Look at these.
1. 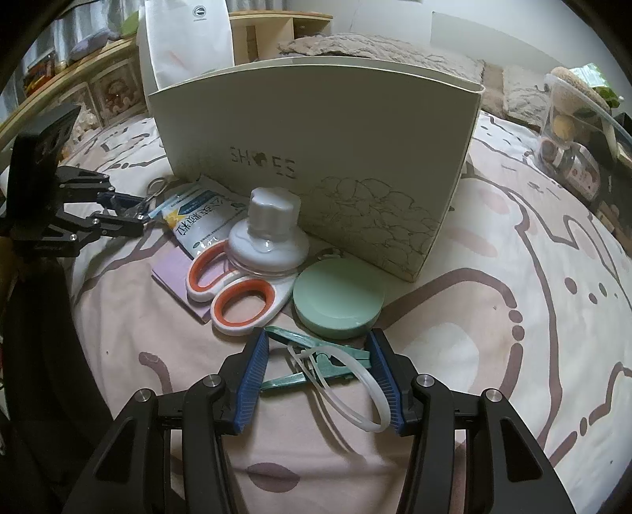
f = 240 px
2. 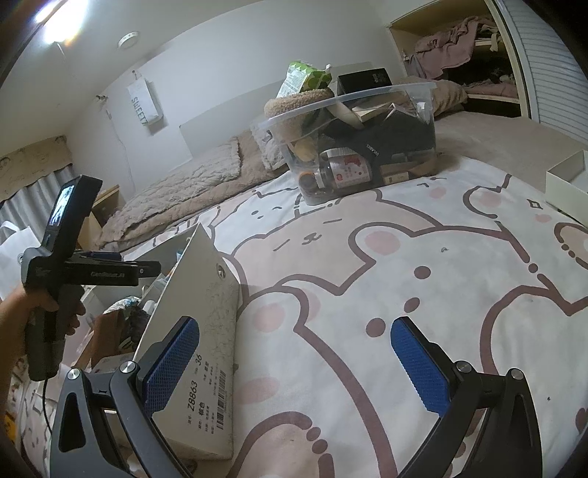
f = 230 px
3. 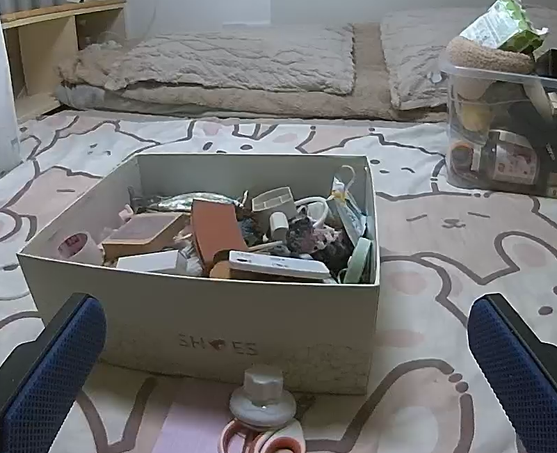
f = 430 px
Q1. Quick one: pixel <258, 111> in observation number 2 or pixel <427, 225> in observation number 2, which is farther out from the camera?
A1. Of pixel <427, 225> in observation number 2 and pixel <258, 111> in observation number 2, the more distant from the viewpoint is pixel <258, 111> in observation number 2.

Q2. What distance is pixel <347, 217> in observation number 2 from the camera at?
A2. The camera sees pixel <347, 217> in observation number 2 at a depth of 389 mm.

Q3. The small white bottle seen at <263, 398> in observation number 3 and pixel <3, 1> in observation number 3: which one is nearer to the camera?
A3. Weighing the small white bottle seen at <263, 398> in observation number 3 against pixel <3, 1> in observation number 3 for camera distance, the nearer is the small white bottle seen at <263, 398> in observation number 3.

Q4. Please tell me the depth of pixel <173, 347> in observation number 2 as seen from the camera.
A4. From where the picture was taken, pixel <173, 347> in observation number 2 is about 80 mm away.

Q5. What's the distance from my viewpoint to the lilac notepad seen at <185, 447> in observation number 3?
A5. The lilac notepad seen at <185, 447> in observation number 3 sits 286 mm from the camera.

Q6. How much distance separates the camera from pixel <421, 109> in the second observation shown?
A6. From where the picture was taken, pixel <421, 109> in the second observation shown is about 332 mm away.

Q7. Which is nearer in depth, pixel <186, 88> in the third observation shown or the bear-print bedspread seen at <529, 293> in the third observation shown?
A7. Of the bear-print bedspread seen at <529, 293> in the third observation shown and pixel <186, 88> in the third observation shown, the one nearer the lens is the bear-print bedspread seen at <529, 293> in the third observation shown.

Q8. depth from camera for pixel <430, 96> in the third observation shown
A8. The image puts pixel <430, 96> in the third observation shown at a depth of 975 mm.

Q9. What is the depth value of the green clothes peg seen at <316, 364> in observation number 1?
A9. The camera sees the green clothes peg seen at <316, 364> in observation number 1 at a depth of 102 mm.

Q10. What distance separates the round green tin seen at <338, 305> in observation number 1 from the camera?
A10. The round green tin seen at <338, 305> in observation number 1 appears at a camera distance of 122 mm.

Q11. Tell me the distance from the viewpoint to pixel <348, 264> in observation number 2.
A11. Pixel <348, 264> in observation number 2 sits 287 mm from the camera.

